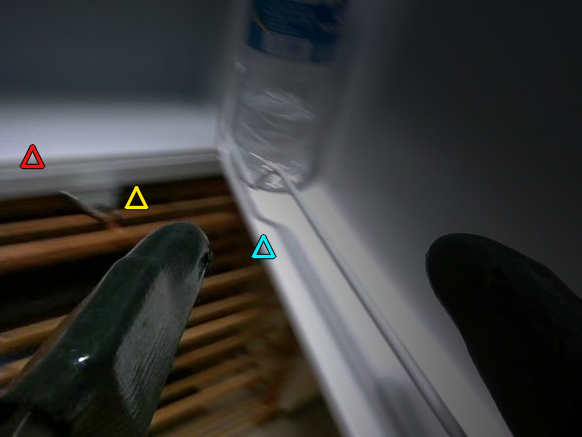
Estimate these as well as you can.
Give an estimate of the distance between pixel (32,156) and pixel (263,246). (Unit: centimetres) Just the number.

22.6

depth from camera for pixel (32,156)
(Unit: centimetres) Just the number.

31.3

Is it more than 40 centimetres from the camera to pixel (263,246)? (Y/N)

N

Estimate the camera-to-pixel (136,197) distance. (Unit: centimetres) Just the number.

36.4

